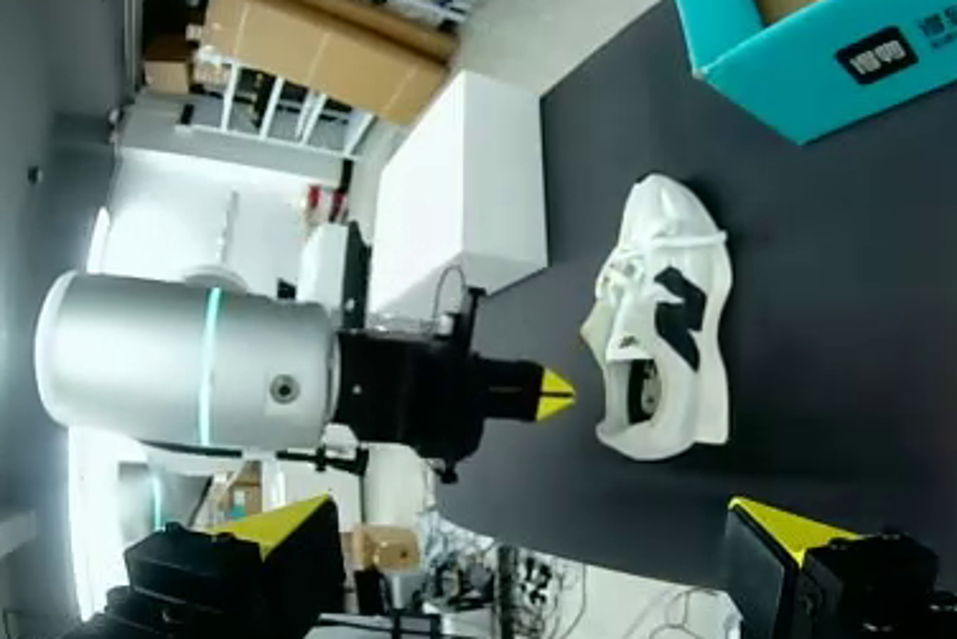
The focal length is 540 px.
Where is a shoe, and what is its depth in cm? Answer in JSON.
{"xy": [665, 276], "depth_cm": 49.4}
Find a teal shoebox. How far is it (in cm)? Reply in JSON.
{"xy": [818, 59], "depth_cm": 32.2}
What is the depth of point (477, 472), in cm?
87.5
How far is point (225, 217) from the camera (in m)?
4.30
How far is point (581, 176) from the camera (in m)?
0.72
